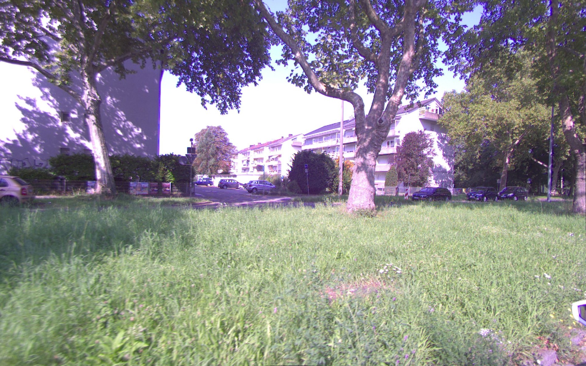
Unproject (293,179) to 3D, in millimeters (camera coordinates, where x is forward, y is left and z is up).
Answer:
(30511, 173, 520)

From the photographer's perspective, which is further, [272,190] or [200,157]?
[200,157]

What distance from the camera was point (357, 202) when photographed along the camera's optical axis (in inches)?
367

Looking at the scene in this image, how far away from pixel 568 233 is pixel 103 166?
20164mm

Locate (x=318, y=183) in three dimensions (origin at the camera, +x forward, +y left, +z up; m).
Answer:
(30.70, -2.36, 0.16)

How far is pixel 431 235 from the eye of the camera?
550 cm

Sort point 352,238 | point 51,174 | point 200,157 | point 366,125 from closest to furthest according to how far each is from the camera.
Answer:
point 352,238
point 366,125
point 51,174
point 200,157

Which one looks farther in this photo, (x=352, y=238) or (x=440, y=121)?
(x=440, y=121)

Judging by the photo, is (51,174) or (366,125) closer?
(366,125)

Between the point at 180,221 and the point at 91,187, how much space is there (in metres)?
18.8

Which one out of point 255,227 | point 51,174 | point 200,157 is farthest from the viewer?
point 200,157

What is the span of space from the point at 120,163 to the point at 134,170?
5.07m

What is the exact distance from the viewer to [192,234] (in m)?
4.76

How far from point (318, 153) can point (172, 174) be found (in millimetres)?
14149

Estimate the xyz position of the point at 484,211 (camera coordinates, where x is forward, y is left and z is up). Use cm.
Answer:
(1083, -681, -90)

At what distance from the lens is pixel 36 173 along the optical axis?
19.3 metres

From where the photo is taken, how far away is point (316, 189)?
31.1 m

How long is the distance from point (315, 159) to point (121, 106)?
58.7 feet

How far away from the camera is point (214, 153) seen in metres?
69.8

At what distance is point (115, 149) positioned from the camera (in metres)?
25.6

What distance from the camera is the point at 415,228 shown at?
21.5 feet

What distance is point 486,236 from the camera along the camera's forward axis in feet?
19.6

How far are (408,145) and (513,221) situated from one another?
110ft
